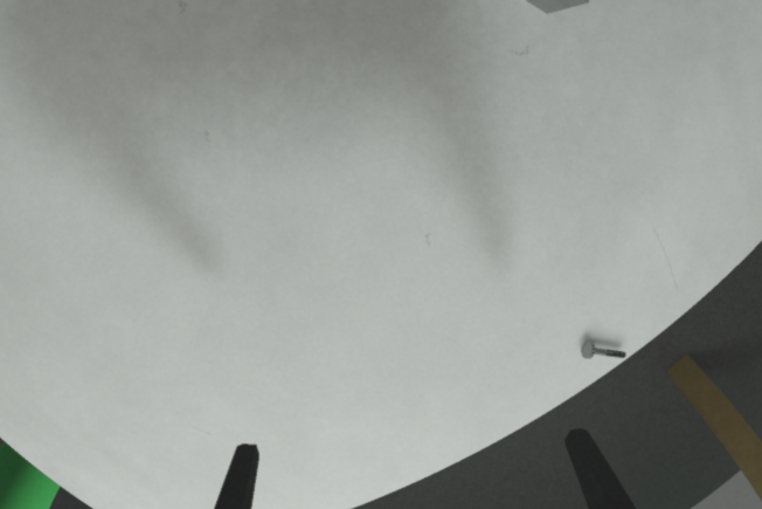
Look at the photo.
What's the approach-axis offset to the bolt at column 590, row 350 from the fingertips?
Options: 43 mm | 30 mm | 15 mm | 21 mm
43 mm

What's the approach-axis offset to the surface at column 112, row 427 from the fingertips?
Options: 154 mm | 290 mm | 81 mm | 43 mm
43 mm

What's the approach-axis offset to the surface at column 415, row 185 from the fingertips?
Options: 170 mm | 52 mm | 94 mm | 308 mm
52 mm

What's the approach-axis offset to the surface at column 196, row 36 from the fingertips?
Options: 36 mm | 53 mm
53 mm

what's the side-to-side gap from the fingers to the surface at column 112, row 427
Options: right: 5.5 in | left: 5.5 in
left: 5.5 in

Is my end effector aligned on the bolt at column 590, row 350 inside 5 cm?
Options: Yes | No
No

